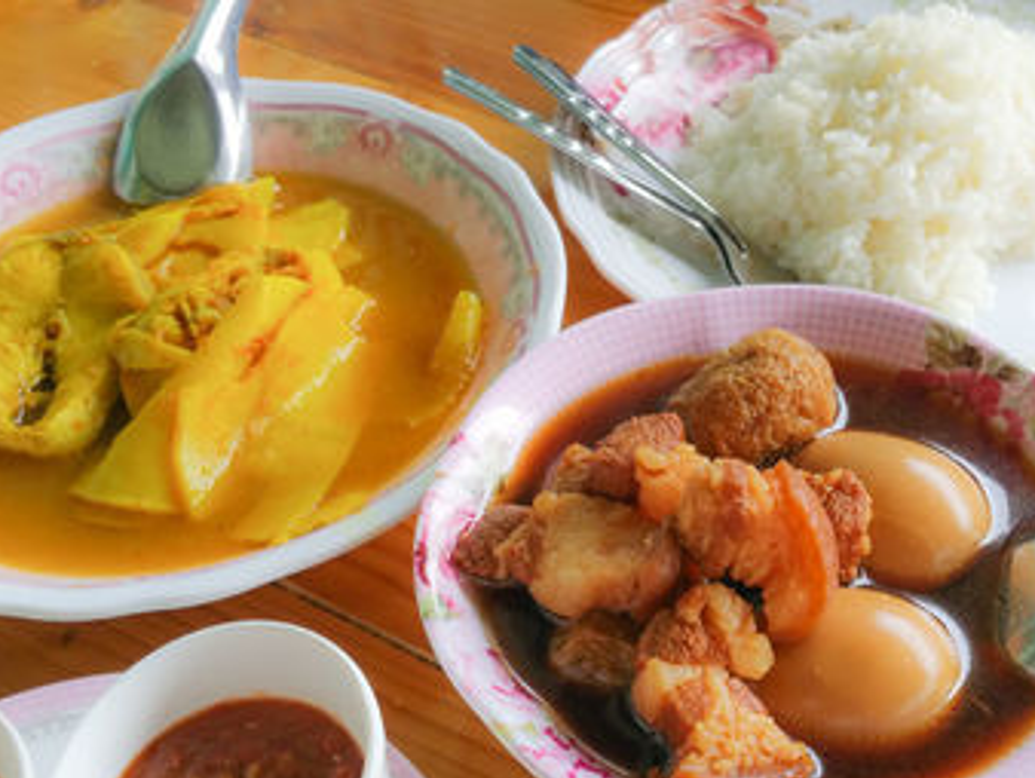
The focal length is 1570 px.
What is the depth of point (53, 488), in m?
0.442
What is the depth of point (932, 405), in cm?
40.7
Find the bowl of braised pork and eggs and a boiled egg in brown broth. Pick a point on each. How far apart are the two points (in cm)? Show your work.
Bowl of braised pork and eggs: at (767, 574), depth ≈ 35.5 cm
Boiled egg in brown broth: at (910, 506), depth ≈ 38.4 cm
Offset in the image plane ≈ 4.2 cm
Depth offset = 38.4 - 35.5 = 2.9 cm
Distance = √(offset in the image plane² + depth offset²) = √(4.2² + 2.9²) = 5.1 cm
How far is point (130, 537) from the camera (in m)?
0.427
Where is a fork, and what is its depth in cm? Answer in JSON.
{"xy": [601, 163], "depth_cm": 51.7}
